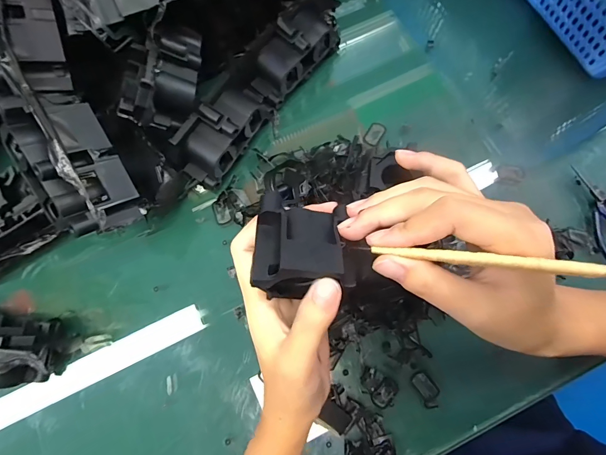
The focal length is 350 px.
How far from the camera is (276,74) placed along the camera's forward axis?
0.32m

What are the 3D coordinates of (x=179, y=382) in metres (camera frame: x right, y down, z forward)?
(-0.106, 0.134, 0.310)

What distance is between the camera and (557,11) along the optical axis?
0.32 meters

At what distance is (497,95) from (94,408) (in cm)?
55.4

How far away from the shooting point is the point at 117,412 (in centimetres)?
31.0

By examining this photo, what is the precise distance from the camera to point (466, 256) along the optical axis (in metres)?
0.15

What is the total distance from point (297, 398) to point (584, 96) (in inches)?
16.94

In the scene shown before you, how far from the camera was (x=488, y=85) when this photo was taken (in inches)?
17.56

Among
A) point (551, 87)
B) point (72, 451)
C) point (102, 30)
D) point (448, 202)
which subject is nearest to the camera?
point (448, 202)

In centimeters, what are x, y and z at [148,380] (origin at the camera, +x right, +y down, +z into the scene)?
(-13.1, 13.2, 31.1)

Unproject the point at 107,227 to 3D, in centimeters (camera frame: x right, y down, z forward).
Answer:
(-14.0, 0.0, 26.2)

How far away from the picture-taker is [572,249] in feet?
1.00

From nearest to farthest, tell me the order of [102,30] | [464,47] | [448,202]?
1. [448,202]
2. [102,30]
3. [464,47]

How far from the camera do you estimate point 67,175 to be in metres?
0.25

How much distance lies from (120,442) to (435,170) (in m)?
0.33

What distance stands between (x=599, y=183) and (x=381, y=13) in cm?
38.6

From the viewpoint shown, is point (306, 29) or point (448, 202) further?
point (306, 29)

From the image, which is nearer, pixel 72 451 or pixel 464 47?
pixel 72 451

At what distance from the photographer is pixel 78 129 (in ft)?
0.86

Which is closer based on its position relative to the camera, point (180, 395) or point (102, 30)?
point (102, 30)

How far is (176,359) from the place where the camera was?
0.31m

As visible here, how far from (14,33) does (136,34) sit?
0.247 ft

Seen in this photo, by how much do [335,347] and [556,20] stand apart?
1.244ft
